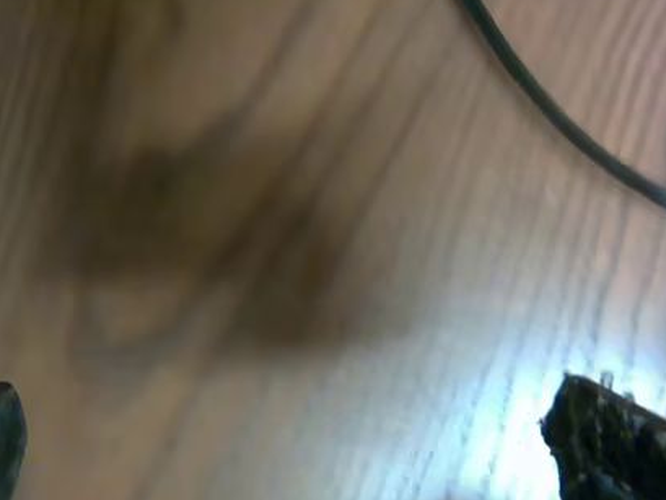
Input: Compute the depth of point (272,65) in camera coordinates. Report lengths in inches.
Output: 7.3 in
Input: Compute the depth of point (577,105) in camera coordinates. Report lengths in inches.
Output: 7.1 in
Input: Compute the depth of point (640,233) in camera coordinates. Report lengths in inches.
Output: 7.0 in
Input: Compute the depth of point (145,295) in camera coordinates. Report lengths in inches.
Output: 7.3 in
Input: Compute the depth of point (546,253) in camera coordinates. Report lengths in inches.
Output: 7.0 in
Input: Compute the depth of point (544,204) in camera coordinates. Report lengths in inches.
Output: 7.1 in
